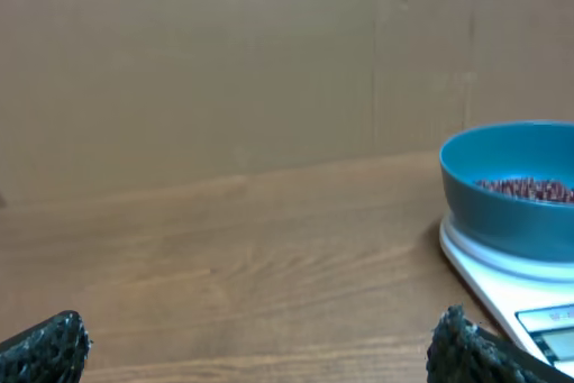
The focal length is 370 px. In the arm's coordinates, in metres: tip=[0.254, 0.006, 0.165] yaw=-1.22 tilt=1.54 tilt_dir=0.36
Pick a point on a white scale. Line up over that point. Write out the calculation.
White scale: at (567, 309)
Going straight down, the gripper lands: below the picture
Error right in the picture ~ 0.203 m
Error up in the picture ~ 0.129 m
Picture right, in the arm's axes = (cos(yaw), sin(yaw)) = (cos(-1.22), sin(-1.22)) = (0.344, -0.939)
Picture up, in the arm's axes = (-sin(yaw), cos(yaw)) = (0.939, 0.344)
Move = error right * picture right + error up * picture up = 0.203 * (0.344, -0.939) + 0.129 * (0.939, 0.344) = (0.191, -0.146) m
New position = tip + move = (0.254, 0.006) + (0.191, -0.146) = (0.445, -0.140) m
Length of the move = sqrt(0.191**2 + (-0.146)**2) = 0.240 m
Lined up already (within 0.02 m)? 0.240 >= 0.02, so no
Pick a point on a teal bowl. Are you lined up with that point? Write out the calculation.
Teal bowl: at (534, 208)
Going straight down, the gripper lands: below the picture
Error right in the picture ~ 0.180 m
Error up in the picture ~ 0.155 m
Picture right, in the arm's axes = (cos(yaw), sin(yaw)) = (cos(-1.22), sin(-1.22)) = (0.344, -0.939)
Picture up, in the arm's axes = (-sin(yaw), cos(yaw)) = (0.939, 0.344)
Move = error right * picture right + error up * picture up = 0.180 * (0.344, -0.939) + 0.155 * (0.939, 0.344) = (0.207, -0.116) m
New position = tip + move = (0.254, 0.006) + (0.207, -0.116) = (0.461, -0.110) m
Length of the move = sqrt(0.207**2 + (-0.116)**2) = 0.237 m
Lined up (within 0.02 m)? 0.237 >= 0.02, so no
